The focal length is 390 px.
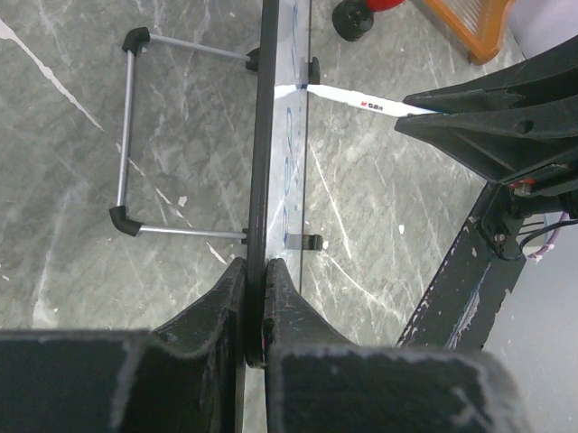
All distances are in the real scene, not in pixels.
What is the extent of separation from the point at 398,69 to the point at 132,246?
35.6 centimetres

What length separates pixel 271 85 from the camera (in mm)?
124

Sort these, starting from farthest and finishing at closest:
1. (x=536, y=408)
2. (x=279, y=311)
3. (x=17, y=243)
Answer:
(x=536, y=408) > (x=17, y=243) > (x=279, y=311)

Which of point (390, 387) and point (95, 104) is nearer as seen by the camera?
point (390, 387)

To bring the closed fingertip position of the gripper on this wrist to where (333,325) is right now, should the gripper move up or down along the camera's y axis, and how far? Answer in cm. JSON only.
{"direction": "down", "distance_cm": 8.3}

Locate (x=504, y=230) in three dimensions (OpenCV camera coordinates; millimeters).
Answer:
(283, 18, 519)

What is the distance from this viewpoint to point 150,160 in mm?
287

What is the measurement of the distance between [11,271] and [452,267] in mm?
432

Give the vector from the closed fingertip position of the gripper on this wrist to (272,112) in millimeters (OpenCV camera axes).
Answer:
(6, -51, -26)

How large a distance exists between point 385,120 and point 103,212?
12.06 inches

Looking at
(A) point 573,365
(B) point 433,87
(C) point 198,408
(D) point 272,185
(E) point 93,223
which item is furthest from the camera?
(A) point 573,365

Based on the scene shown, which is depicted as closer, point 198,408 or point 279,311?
point 198,408

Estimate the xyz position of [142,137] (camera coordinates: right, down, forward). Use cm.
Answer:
(-10.9, -5.9, 28.6)

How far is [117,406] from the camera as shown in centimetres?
3.1

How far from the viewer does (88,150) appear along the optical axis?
0.265m

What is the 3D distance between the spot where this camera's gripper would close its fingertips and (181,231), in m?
0.159

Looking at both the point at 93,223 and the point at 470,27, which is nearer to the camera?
the point at 93,223

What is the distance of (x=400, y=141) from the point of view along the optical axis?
443 millimetres

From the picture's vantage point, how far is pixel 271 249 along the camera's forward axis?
0.133 metres

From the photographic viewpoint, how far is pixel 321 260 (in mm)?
364

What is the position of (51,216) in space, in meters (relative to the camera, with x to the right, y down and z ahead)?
(-0.155, 0.000, 0.248)

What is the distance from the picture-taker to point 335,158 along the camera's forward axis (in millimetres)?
388

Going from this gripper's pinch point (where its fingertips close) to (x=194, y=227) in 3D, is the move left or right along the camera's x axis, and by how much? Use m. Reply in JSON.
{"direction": "left", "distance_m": 0.062}

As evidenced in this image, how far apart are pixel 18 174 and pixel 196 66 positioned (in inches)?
6.14

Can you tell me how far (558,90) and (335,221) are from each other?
0.208 metres

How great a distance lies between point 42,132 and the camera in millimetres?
251

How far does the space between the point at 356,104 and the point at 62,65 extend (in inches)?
7.99
